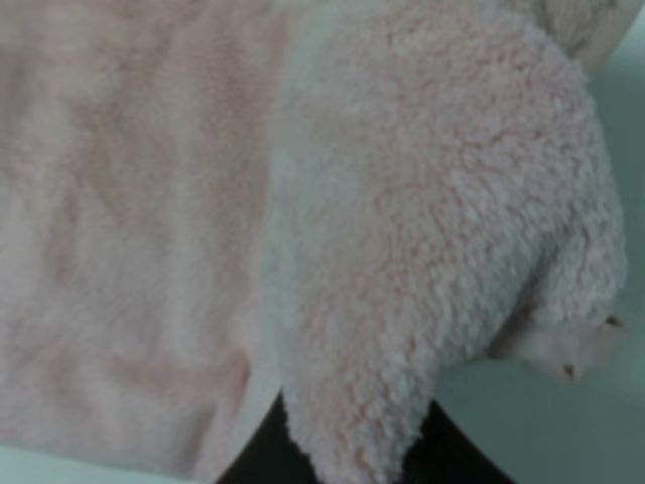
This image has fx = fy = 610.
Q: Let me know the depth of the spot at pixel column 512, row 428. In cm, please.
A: 23.2 cm
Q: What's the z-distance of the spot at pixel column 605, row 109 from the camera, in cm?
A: 21.7 cm
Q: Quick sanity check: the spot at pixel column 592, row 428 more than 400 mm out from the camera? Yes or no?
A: no
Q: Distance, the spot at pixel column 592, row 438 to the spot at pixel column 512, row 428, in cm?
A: 3.0 cm
